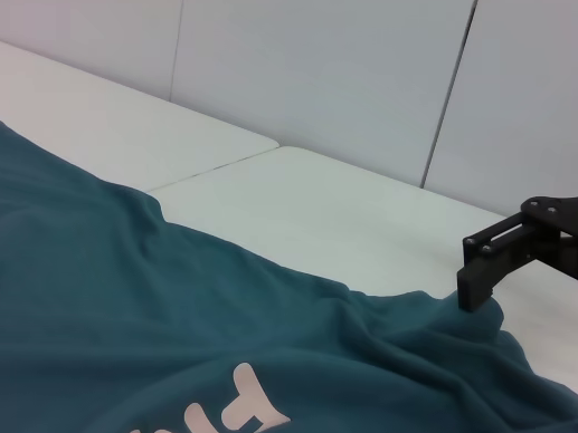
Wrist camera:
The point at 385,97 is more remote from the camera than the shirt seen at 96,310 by 0.410 m.
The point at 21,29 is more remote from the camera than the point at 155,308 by 0.614 m.
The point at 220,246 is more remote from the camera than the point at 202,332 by 0.123 m.
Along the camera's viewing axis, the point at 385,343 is 0.432 m out.
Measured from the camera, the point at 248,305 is 0.466 m away.
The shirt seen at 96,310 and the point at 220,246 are 0.139 m apart.
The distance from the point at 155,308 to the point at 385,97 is 0.490 m.
